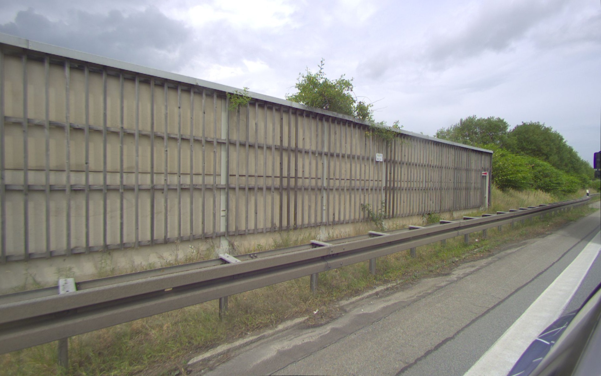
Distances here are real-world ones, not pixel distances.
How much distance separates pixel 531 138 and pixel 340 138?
159ft

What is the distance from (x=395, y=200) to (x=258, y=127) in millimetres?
4978

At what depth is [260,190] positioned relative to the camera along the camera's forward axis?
19.6 feet

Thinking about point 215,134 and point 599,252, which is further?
point 599,252

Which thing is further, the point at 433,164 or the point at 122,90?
the point at 433,164

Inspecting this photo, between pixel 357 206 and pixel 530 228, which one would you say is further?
pixel 530 228

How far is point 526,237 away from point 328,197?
631 centimetres

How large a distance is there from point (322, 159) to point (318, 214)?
1.21m

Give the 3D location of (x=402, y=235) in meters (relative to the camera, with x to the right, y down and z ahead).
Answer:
(2.70, 1.25, 7.94)

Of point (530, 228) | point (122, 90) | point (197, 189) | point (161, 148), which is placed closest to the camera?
point (122, 90)

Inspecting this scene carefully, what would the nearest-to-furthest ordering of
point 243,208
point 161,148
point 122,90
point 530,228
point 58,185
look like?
point 58,185 → point 122,90 → point 161,148 → point 243,208 → point 530,228

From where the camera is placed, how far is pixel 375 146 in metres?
8.29

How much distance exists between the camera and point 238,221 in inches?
220

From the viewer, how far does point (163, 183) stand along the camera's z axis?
15.6 feet

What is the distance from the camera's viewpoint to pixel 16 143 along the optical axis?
12.1 ft

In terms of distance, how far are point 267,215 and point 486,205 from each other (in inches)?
507

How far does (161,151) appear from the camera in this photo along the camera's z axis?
4.76 m

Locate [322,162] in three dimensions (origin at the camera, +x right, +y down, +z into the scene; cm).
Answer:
(58, -47, 701)

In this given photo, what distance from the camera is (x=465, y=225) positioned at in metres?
6.71

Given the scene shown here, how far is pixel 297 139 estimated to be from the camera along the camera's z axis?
21.0ft

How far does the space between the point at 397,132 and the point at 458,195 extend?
506 centimetres

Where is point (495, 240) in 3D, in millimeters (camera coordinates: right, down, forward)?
(5161, 1391, 8065)

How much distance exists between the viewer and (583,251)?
703 centimetres
